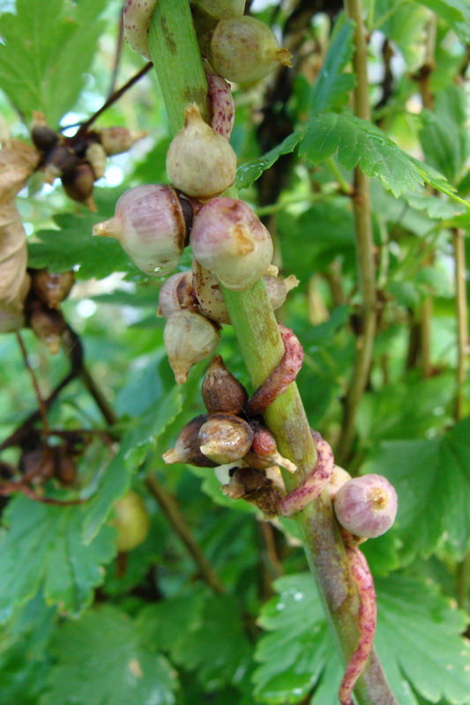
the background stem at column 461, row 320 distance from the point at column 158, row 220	11 cm
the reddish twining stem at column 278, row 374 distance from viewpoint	10 cm
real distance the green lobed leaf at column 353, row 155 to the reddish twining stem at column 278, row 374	3 cm
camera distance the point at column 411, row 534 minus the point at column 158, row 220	7 cm
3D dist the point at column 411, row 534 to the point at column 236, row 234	9 cm
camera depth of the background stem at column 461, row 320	18 cm
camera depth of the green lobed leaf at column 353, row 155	11 cm
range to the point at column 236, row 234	9 cm
